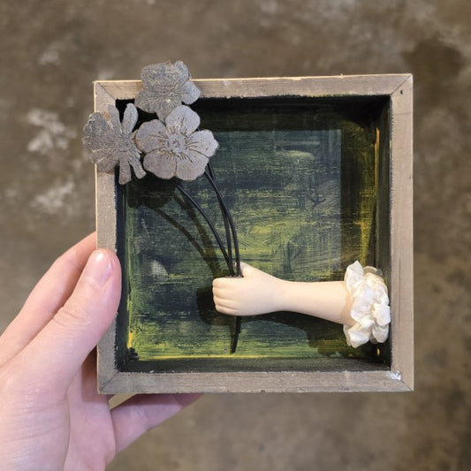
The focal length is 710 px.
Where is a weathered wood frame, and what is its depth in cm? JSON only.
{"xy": [391, 260], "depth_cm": 28.4}
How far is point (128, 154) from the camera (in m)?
0.284
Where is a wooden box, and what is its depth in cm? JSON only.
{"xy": [285, 228], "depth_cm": 31.3}
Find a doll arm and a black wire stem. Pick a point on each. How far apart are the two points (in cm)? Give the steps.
Doll arm: pixel (314, 300), depth ≈ 29.3 cm
Black wire stem: pixel (236, 246), depth ≈ 29.4 cm
Difference across the image ≈ 3.9 cm
Depth difference = 29.4 − 29.3 = 0.1 cm
Total distance = √(difference across the image² + depth difference²) = √(3.9² + 0.1²) = 3.9 cm
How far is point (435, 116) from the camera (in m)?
0.394
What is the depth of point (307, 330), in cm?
30.9
